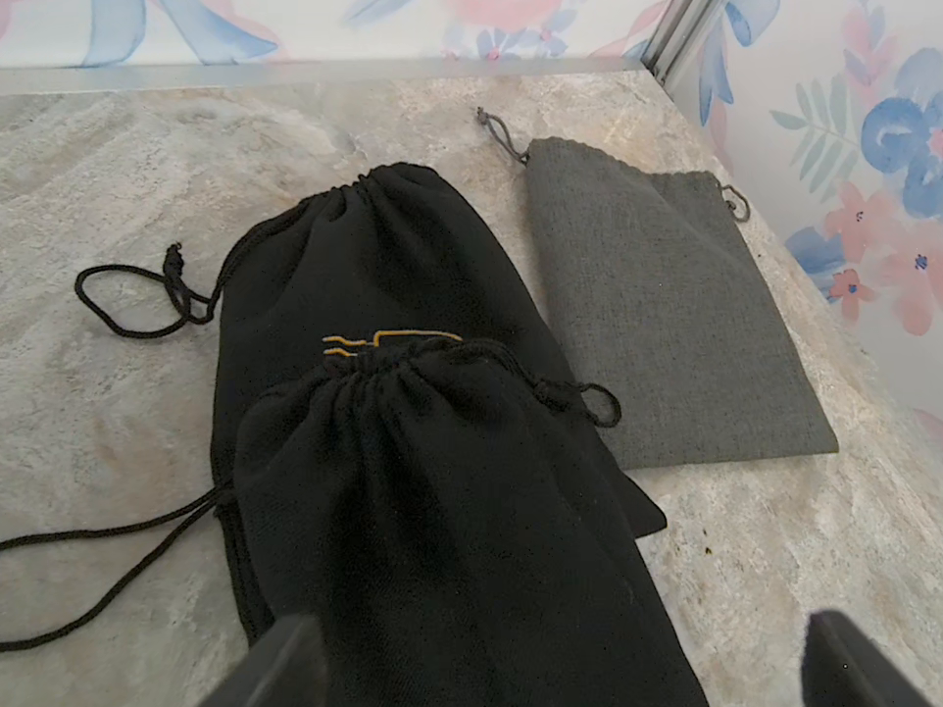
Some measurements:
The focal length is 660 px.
Measured at the fingertips, my distance to the flat grey pouch near [669, 320] is thirty-six centimetres.
